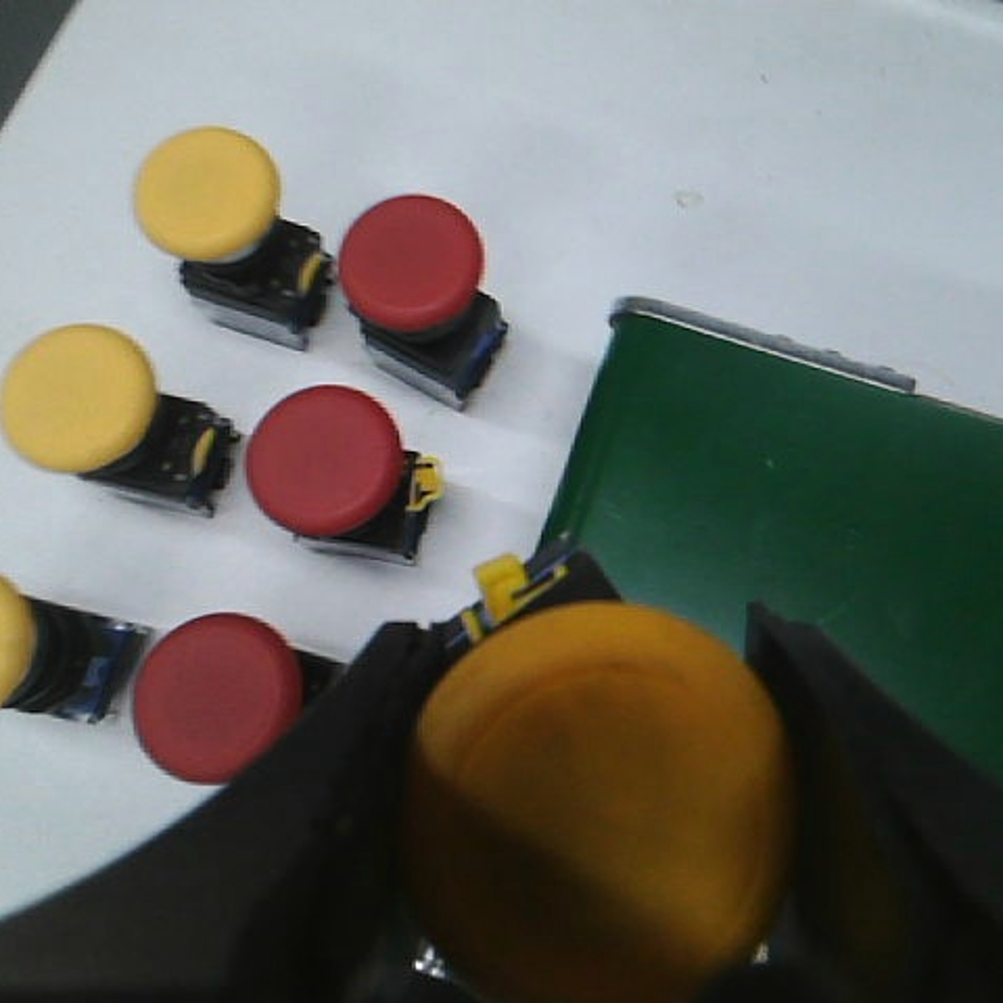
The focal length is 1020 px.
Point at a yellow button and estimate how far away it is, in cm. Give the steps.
Pixel: (602, 784)
Opposite edges: (408, 802), (790, 802)
Apparent size = 790 - 408 = 382 px
True size ≈ 3.7 cm
Depth = focal length * true size / apparent size = 1020 * 3.7 / 382 = 9.9 cm
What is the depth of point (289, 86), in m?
0.360
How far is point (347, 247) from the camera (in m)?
0.264
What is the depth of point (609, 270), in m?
0.344
